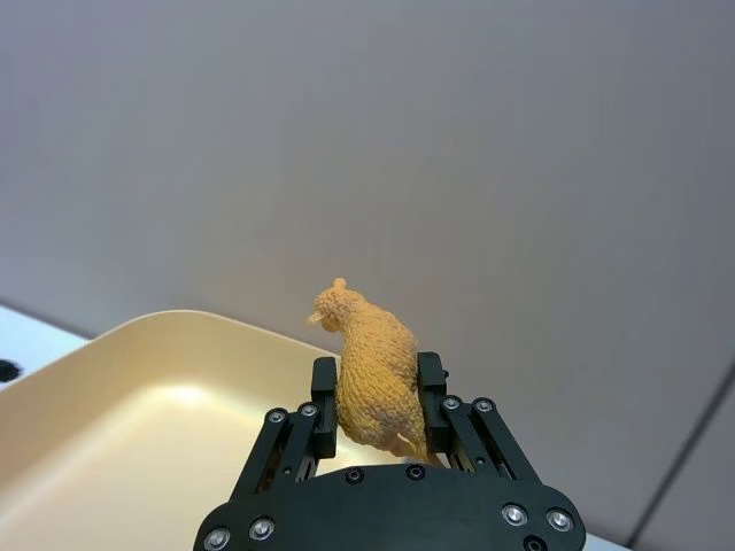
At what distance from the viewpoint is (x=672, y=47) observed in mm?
209

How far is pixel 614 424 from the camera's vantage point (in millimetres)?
292

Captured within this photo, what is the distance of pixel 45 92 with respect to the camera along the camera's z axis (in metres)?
0.354

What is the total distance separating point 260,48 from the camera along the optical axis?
279 mm

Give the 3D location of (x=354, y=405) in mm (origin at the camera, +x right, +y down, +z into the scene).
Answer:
(-3, 43, 151)

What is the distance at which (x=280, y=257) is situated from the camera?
339 mm

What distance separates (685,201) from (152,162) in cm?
35.1

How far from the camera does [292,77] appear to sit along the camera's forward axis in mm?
279

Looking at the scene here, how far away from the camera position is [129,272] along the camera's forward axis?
40.7cm

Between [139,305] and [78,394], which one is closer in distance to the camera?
[78,394]

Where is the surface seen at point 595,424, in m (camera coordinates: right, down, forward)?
(0.153, 0.098, 0.297)

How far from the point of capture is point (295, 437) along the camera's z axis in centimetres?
13.6

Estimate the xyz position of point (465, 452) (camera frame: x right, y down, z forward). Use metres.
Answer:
(0.030, 0.052, 0.133)

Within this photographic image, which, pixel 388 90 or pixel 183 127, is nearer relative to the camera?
pixel 388 90

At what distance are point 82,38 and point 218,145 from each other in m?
0.127

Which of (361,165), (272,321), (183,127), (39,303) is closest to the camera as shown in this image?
(361,165)

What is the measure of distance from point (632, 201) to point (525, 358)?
0.384ft

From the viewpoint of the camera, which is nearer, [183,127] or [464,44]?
[464,44]

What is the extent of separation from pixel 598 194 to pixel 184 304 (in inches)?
13.09

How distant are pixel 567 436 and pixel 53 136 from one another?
46.1cm

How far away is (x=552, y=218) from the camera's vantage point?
256mm

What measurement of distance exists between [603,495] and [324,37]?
1.169ft

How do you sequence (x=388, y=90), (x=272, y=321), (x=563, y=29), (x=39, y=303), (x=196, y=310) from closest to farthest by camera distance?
(x=563, y=29), (x=388, y=90), (x=272, y=321), (x=196, y=310), (x=39, y=303)
